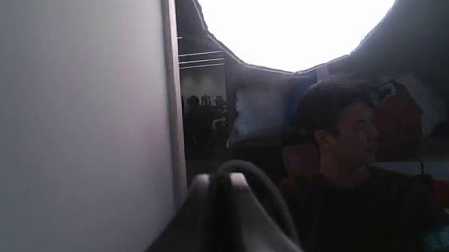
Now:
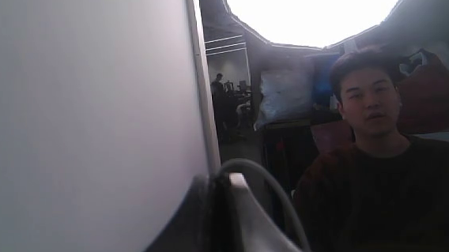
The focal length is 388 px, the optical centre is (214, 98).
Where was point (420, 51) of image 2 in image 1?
[391, 82]
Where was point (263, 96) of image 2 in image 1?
[238, 114]
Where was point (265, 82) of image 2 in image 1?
[240, 100]
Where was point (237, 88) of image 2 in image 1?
[214, 102]
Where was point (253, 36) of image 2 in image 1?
[228, 55]
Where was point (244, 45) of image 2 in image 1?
[222, 61]
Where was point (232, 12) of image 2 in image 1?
[209, 30]
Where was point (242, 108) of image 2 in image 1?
[217, 123]
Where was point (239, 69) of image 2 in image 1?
[217, 84]
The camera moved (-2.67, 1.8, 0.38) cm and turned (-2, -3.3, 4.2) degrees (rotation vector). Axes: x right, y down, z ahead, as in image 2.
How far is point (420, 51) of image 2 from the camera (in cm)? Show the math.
Same point in image 1: (391, 82)
Lens distortion: small
With the camera's turn undone = (391, 82) rotated by (2, 3.3, -4.2) degrees = (417, 54)
Shift in x = 417 - 420 = -3 px, too small to triangulate
Depth by eye ≈ 385.4 cm
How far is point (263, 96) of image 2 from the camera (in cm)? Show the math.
Same point in image 1: (238, 114)
Lens distortion: small
With the camera's turn undone = (238, 114) rotated by (2, 3.3, -4.2) degrees = (261, 98)
Shift in x = 261 - 263 = -2 px, too small to triangulate
Depth by eye ≈ 414.2 cm
